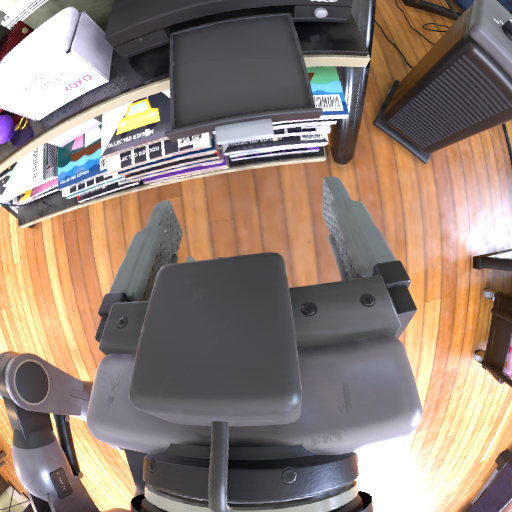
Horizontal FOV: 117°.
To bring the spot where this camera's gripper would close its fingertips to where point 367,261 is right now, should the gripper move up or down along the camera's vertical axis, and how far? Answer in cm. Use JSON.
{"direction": "down", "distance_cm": 3.4}

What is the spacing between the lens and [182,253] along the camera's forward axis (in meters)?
0.594

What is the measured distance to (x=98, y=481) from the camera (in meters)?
0.800

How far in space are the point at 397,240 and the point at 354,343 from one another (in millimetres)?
595

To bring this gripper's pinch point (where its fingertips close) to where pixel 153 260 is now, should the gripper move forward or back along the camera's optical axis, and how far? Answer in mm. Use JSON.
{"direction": "back", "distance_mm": 40}

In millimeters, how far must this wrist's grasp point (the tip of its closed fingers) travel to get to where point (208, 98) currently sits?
128

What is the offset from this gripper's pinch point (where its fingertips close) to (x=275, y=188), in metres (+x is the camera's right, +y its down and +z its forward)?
(0.050, -0.123, 0.405)

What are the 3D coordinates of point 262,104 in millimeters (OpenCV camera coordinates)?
(6, -136, 196)

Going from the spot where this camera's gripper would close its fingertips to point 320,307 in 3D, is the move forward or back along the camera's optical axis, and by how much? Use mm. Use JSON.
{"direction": "back", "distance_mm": 86}

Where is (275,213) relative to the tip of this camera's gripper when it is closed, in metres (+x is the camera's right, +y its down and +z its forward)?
(0.050, -0.066, 0.412)

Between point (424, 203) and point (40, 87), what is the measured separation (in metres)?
0.786

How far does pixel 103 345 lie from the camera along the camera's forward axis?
68 millimetres

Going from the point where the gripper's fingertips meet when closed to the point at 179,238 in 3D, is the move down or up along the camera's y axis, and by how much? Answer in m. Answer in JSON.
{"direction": "down", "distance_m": 0.020}

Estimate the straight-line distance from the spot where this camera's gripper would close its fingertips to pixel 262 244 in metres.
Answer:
0.424

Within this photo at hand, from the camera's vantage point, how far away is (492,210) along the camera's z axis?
0.516 meters

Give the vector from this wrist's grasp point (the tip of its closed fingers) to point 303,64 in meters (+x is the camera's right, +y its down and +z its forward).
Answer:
(0.050, -0.148, 0.029)

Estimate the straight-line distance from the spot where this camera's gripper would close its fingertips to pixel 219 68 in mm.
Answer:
157

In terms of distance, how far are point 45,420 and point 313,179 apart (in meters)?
0.777

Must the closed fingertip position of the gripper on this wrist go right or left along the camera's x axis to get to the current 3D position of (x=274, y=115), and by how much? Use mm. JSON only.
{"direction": "right", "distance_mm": 21}

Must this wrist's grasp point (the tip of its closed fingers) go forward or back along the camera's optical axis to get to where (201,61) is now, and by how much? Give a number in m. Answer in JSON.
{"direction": "forward", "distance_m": 0.038}
